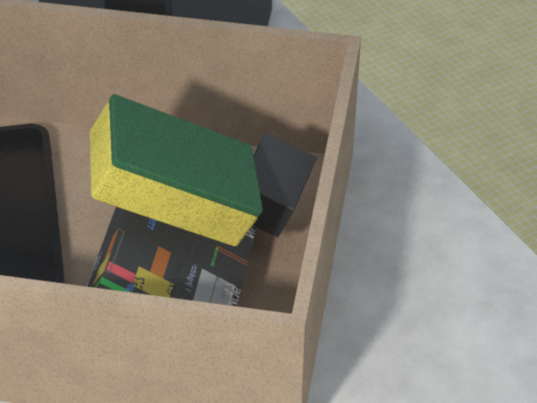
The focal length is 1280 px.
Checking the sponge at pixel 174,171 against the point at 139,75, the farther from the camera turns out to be the point at 139,75.
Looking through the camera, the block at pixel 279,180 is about 92 centimeters away.
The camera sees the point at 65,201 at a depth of 102 centimeters.
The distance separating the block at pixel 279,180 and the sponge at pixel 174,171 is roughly 11 centimeters.
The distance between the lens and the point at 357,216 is 102 centimeters.
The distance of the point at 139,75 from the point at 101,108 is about 5 centimeters.
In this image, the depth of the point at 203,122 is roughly 107 centimeters.
